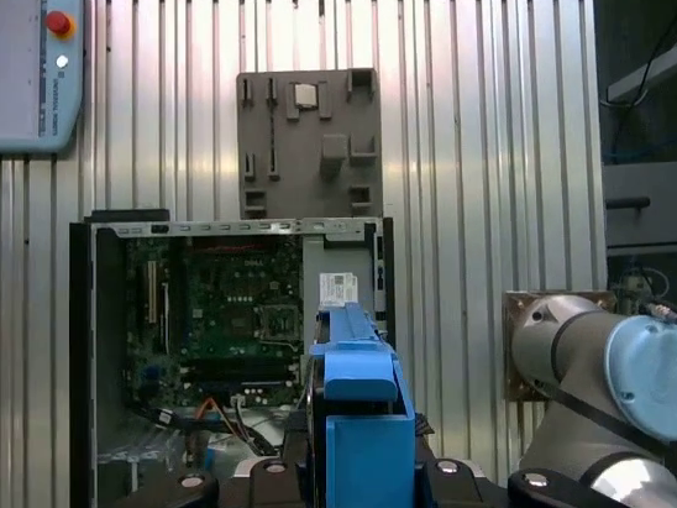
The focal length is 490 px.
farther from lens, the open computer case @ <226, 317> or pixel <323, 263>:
The open computer case @ <226, 317>
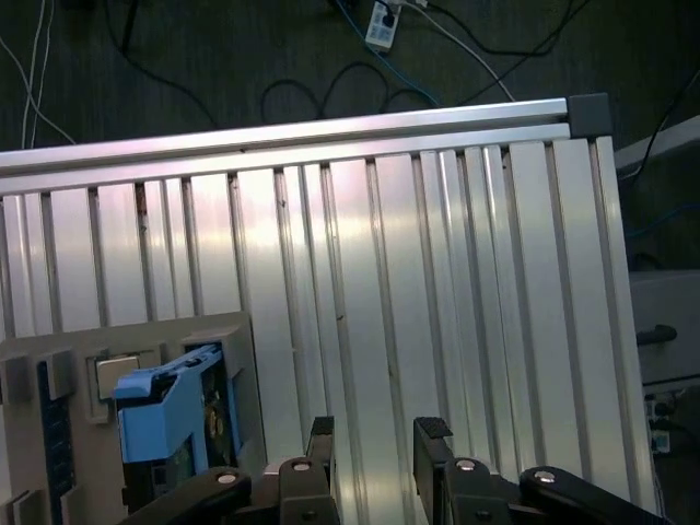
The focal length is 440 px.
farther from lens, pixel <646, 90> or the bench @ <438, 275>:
Pixel <646, 90>
